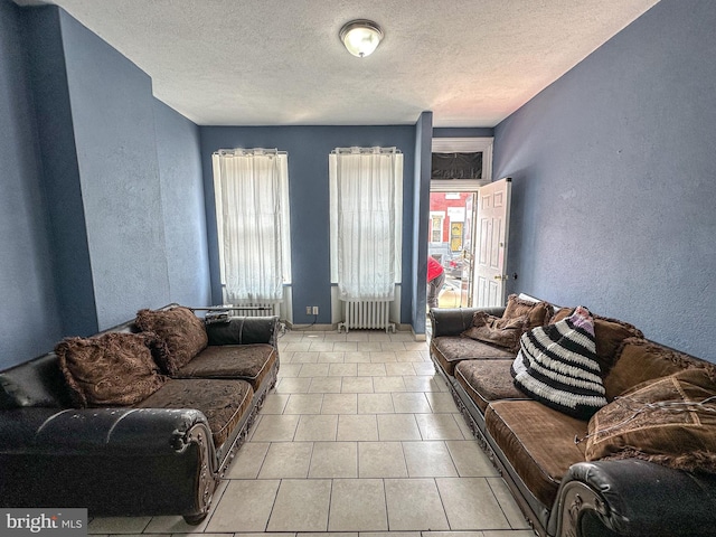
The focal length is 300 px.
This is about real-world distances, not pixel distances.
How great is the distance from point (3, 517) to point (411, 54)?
3.46m

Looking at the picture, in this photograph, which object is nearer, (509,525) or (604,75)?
(509,525)

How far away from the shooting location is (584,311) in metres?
1.94

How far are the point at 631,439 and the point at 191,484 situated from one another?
6.10 ft

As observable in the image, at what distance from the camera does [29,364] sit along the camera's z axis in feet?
4.80

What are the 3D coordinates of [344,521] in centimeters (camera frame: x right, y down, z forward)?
(-7, 124, 147)

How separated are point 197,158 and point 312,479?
150 inches

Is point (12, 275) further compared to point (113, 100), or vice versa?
point (113, 100)

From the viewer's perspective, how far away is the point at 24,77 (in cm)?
175

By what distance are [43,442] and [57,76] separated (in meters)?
2.01

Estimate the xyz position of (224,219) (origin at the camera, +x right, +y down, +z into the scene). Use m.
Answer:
(-1.74, -0.63, 3.90)

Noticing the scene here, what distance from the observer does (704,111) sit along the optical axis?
151 cm

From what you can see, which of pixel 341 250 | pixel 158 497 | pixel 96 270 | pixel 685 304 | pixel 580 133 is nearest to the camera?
pixel 158 497

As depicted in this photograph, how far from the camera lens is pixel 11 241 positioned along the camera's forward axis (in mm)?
1660

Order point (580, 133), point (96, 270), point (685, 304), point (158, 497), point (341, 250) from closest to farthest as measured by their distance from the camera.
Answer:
point (158, 497) < point (685, 304) < point (96, 270) < point (580, 133) < point (341, 250)

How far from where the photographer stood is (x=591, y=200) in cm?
226

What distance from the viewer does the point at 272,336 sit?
267 centimetres

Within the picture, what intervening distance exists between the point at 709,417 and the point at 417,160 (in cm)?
322

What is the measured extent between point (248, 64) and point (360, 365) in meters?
2.90

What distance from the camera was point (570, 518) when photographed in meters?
1.08

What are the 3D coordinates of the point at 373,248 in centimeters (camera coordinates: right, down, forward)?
(20, -26, 396)

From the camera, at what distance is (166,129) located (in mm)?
3180
